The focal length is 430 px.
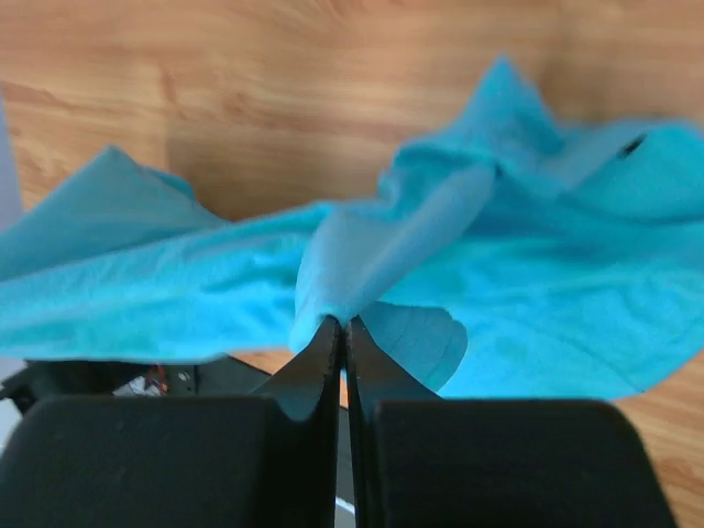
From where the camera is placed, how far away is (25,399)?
1.381 ft

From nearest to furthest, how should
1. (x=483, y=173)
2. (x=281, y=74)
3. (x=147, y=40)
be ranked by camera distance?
1. (x=483, y=173)
2. (x=281, y=74)
3. (x=147, y=40)

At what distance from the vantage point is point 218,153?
391mm

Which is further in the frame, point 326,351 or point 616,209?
point 616,209

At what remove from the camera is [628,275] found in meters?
0.25

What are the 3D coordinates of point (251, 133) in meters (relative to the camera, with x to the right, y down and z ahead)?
(-0.082, -0.111, 0.366)

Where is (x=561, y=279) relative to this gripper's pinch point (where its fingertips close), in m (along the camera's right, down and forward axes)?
(0.137, -0.009, 0.119)

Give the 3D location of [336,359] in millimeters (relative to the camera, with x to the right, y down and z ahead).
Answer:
(-3, 23, 102)

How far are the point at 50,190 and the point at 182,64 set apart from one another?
0.994 ft

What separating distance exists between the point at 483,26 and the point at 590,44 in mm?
61

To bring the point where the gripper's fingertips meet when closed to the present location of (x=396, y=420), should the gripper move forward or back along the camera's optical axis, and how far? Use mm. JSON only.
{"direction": "back", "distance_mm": 115}

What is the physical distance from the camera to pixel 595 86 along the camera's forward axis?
0.24 m

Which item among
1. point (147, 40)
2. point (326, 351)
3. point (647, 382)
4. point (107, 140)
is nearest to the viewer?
point (326, 351)

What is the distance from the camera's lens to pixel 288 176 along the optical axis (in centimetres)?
36.2

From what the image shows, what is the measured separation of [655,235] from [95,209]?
15.02 inches

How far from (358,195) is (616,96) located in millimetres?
179

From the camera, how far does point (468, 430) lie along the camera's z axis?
33 mm

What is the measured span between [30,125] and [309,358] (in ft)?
1.97

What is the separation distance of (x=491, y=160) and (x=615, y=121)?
0.08 m

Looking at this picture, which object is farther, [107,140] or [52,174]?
[52,174]

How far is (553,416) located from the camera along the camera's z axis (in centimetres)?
3.3

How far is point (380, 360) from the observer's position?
0.10 m

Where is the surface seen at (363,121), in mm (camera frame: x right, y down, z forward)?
(12, -104, 315)

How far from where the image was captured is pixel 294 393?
7.9cm

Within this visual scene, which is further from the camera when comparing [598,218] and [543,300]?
[543,300]

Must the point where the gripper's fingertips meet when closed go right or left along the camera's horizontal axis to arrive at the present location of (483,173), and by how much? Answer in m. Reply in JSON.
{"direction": "right", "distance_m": 0.078}

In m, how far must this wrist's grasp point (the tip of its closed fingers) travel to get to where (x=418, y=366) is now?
0.04
